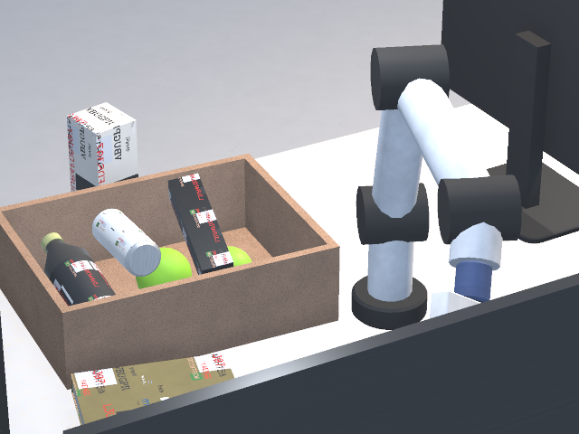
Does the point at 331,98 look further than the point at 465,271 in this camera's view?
Yes

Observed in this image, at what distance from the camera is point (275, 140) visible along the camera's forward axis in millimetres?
5267

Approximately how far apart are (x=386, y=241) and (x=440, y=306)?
37.6 centimetres

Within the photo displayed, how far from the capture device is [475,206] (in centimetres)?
237.8

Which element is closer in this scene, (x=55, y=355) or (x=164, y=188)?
(x=55, y=355)

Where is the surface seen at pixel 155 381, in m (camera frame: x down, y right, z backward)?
(0.214, -0.175, -2.589)

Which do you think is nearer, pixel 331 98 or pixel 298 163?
pixel 298 163

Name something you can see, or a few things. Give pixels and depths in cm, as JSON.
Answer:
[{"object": "box", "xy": [199, 224], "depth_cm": 277.1}]

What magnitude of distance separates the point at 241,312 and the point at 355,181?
0.502 meters

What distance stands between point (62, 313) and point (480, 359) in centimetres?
62.9

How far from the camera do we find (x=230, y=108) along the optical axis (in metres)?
5.434

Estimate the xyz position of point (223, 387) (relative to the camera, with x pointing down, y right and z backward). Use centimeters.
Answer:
(17.4, -6.7, -203.4)

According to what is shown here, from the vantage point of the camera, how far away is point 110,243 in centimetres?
276.1

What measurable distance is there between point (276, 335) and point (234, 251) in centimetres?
14.1

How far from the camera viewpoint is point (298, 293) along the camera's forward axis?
2720 mm

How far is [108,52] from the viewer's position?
5.740m

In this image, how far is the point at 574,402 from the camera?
2296 millimetres

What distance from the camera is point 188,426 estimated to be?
6.624ft
